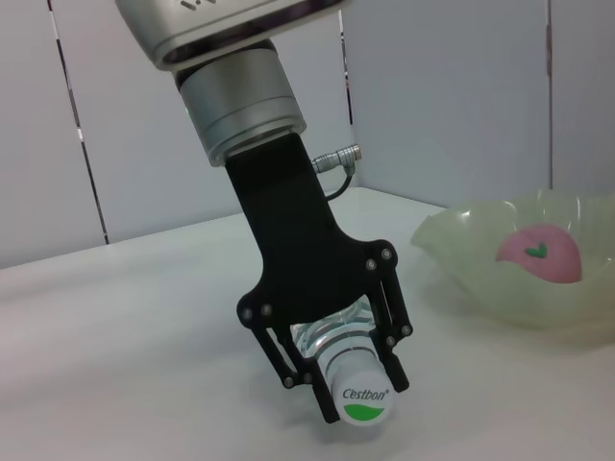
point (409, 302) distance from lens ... 49.5 cm
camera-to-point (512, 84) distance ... 61.0 cm
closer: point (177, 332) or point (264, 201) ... point (264, 201)
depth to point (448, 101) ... 70.5 cm
